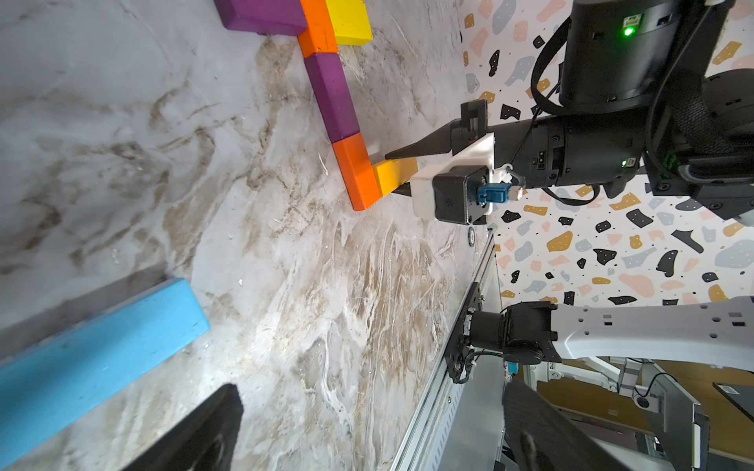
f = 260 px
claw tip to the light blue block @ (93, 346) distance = 0.11 m
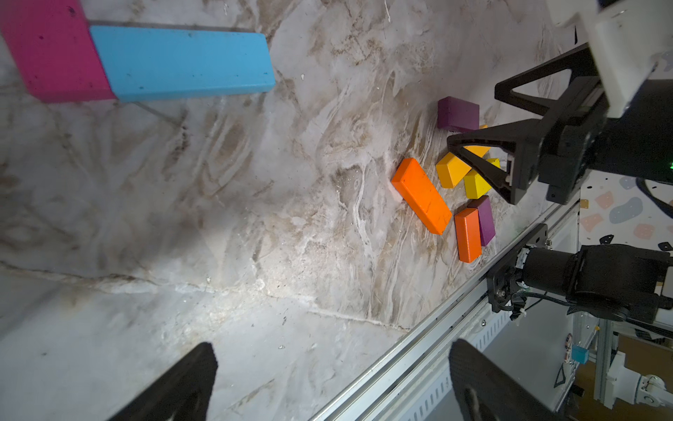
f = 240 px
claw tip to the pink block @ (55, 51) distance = 0.18 m
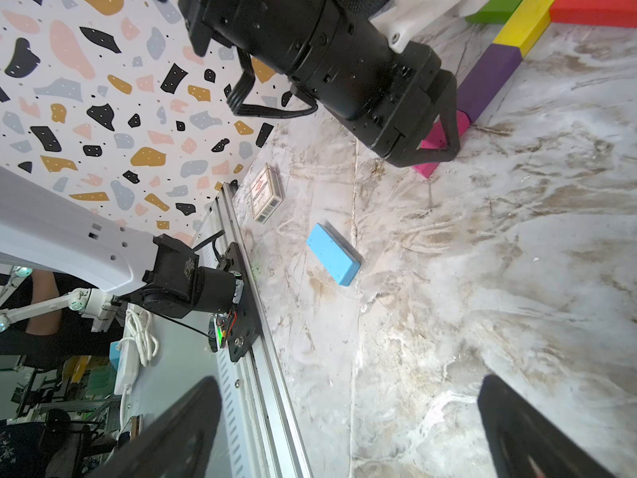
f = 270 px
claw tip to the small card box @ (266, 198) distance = 0.39 m
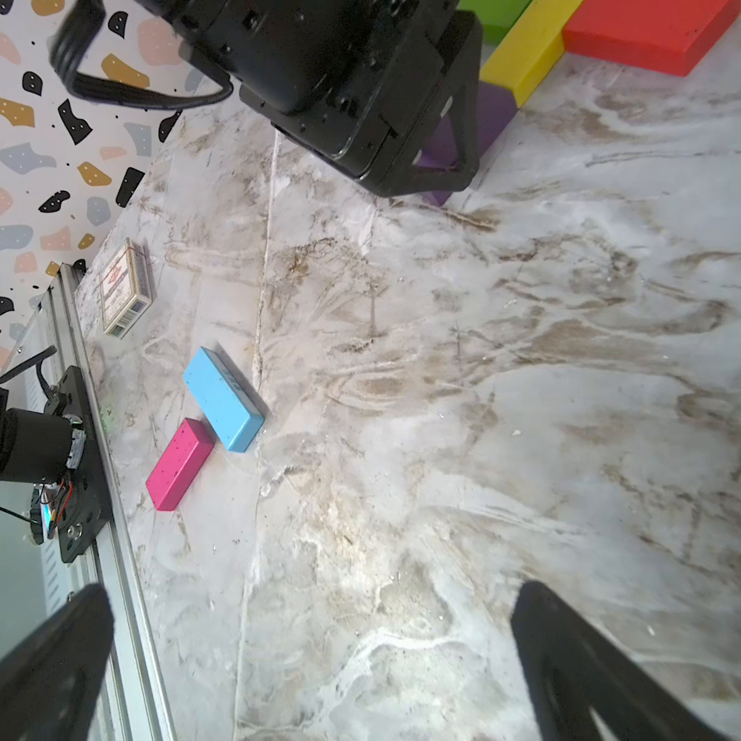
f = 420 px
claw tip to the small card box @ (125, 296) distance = 0.39 m
